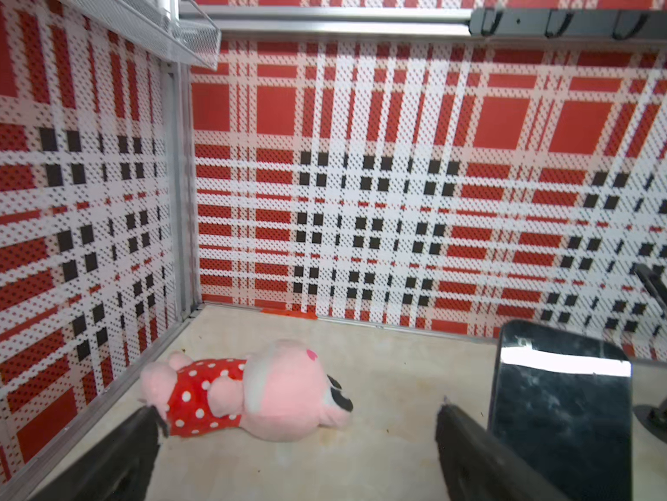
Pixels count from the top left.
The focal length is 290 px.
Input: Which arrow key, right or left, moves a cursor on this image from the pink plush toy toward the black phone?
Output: right
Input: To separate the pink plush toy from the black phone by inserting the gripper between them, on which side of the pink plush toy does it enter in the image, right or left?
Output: right
